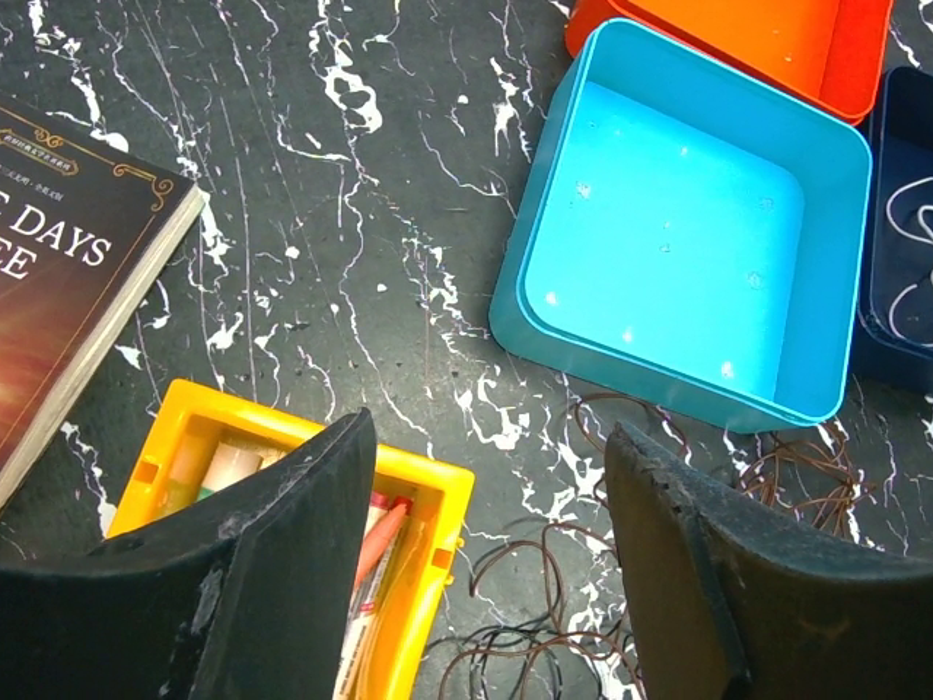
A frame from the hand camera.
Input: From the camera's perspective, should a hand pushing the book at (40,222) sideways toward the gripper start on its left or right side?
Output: Left
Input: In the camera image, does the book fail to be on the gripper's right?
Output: Yes
